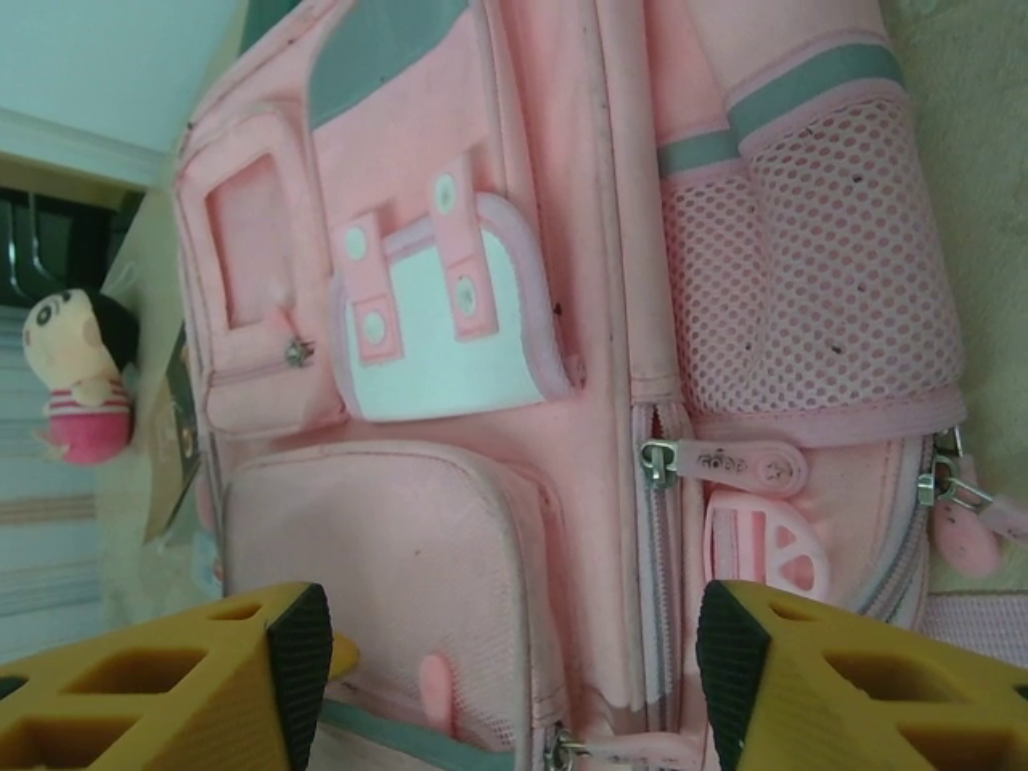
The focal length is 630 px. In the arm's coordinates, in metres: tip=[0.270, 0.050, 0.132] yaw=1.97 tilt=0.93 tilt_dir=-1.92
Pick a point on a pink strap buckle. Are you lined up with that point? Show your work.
Pink strap buckle: at (455, 217)
Where the gripper would land, going straight down: (770, 544)
Offset right in the image ≈ -0.087 m
Offset up in the image ≈ 0.098 m
Image right, in the arm's axes = (cos(yaw), sin(yaw)) = (cos(1.97), sin(1.97)) = (-0.389, 0.921)
Image up, in the arm's axes = (-sin(yaw), cos(yaw)) = (-0.921, -0.389)
Move = offset right * image right + offset up * image up = -0.087 * (-0.389, 0.921) + 0.098 * (-0.921, -0.389) = (-0.056, -0.118) m
Goal = tip + move = (0.270, 0.050) + (-0.056, -0.118) = (0.214, -0.068) m
Distance to move = sqrt((-0.056)^2 + (-0.118)^2) = 0.131 m
Lined up (within 0.02 m)? 0.131 >= 0.02, so no
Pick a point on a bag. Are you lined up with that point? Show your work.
Bag: at (575, 333)
Where the gripper would land, going straight down: (770, 544)
Offset right in the image ≈ -0.051 m
Offset up in the image ≈ 0.059 m
Image right, in the arm's axes = (cos(yaw), sin(yaw)) = (cos(1.97), sin(1.97)) = (-0.389, 0.921)
Image up, in the arm's axes = (-sin(yaw), cos(yaw)) = (-0.921, -0.389)
Move = offset right * image right + offset up * image up = -0.051 * (-0.389, 0.921) + 0.059 * (-0.921, -0.389) = (-0.035, -0.070) m
Goal = tip + move = (0.270, 0.050) + (-0.035, -0.070) = (0.235, -0.020) m
Distance to move = sqrt((-0.035)^2 + (-0.070)^2) = 0.078 m
Lined up (within 0.02 m)? 0.078 >= 0.02, so no
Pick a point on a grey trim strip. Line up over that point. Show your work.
Grey trim strip: at (383, 36)
Where the gripper would land, going straight down: (770, 544)
Offset right in the image ≈ -0.124 m
Offset up in the image ≈ 0.178 m
Image right, in the arm's axes = (cos(yaw), sin(yaw)) = (cos(1.97), sin(1.97)) = (-0.389, 0.921)
Image up, in the arm's axes = (-sin(yaw), cos(yaw)) = (-0.921, -0.389)
Move = offset right * image right + offset up * image up = -0.124 * (-0.389, 0.921) + 0.178 * (-0.921, -0.389) = (-0.116, -0.183) m
Goal = tip + move = (0.270, 0.050) + (-0.116, -0.183) = (0.154, -0.133) m
Distance to move = sqrt((-0.116)^2 + (-0.183)^2) = 0.217 m
Already lined up (within 0.02 m)? 0.217 >= 0.02, so no
